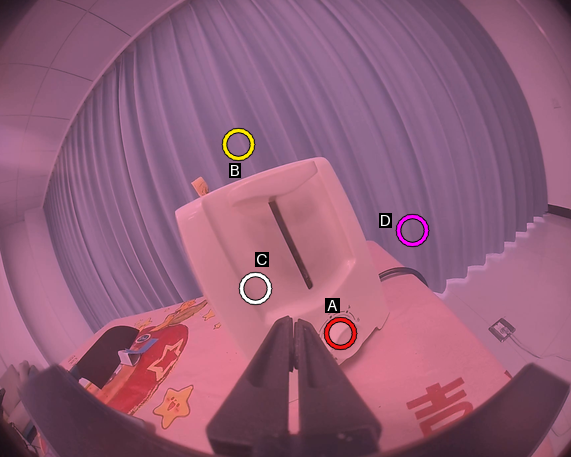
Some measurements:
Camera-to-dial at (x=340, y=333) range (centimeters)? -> The dial at (x=340, y=333) sits about 9.6cm away.
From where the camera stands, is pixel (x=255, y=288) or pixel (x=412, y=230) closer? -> Pixel (x=255, y=288) is in front.
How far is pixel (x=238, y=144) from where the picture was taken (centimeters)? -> Depth: 72.4cm.
